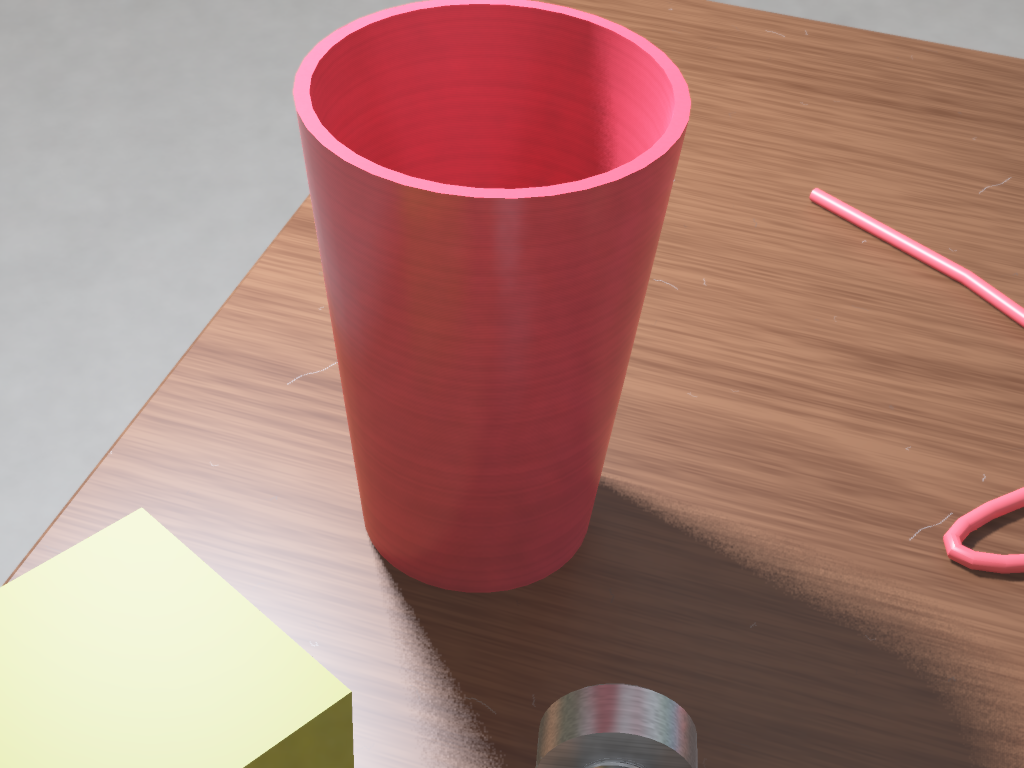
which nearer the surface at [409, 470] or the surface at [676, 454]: The surface at [409, 470].
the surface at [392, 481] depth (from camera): 35 cm.
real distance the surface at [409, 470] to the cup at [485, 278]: 6 cm.
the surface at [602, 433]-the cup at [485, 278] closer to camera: The cup at [485, 278].
